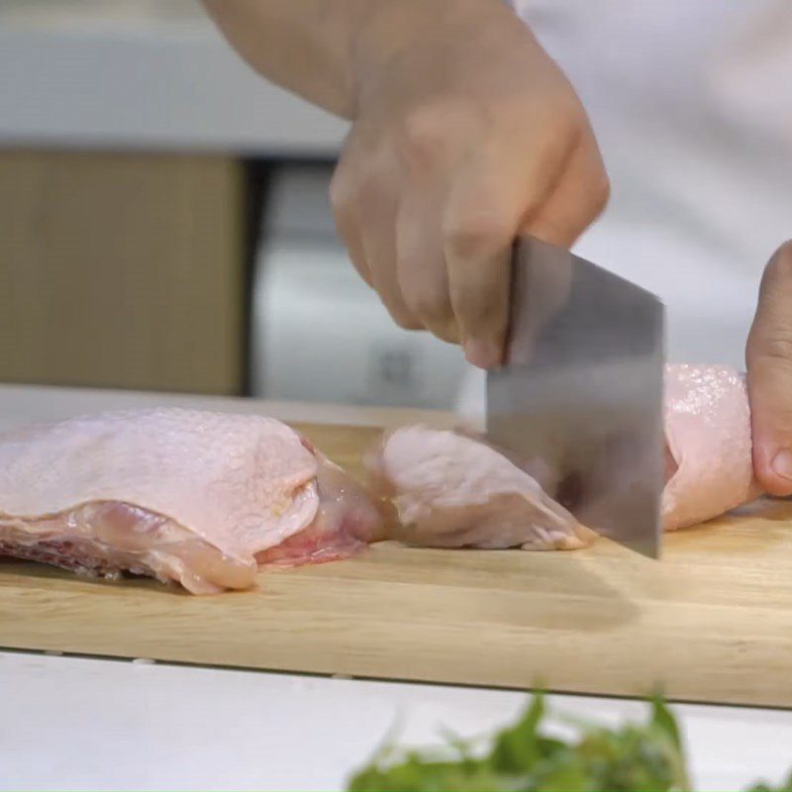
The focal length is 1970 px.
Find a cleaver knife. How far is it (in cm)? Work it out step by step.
Location: (585, 391)
Edges: (544, 243), (621, 543)
Span in pixels = √((621 - 544)² + (543 - 243)²) = 310 px
Actual span ≈ 10.5 cm
Distance = focal length × actual span / span in pixels = 1970 × 10.5 / 310 = 66.7 cm
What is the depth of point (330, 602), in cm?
63.4
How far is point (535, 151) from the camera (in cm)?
72.5
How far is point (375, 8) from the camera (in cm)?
82.2
